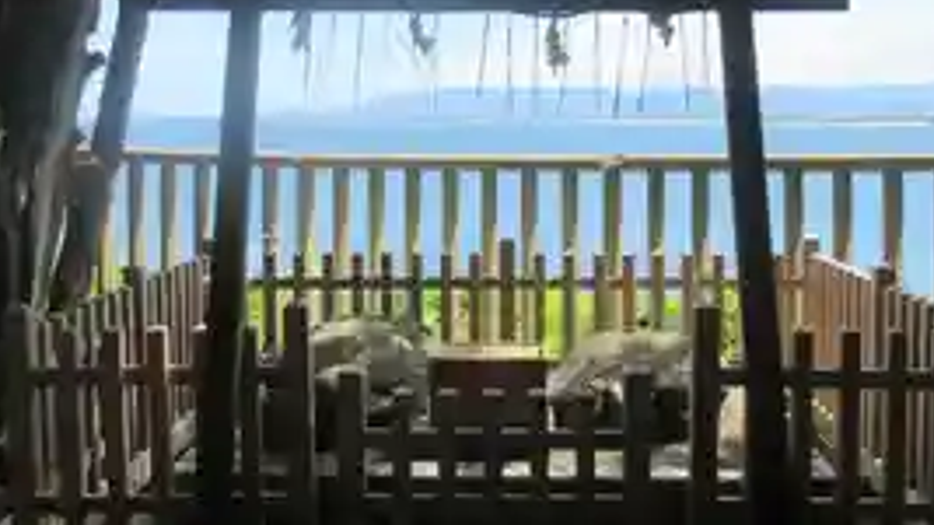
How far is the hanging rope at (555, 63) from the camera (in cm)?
476.2
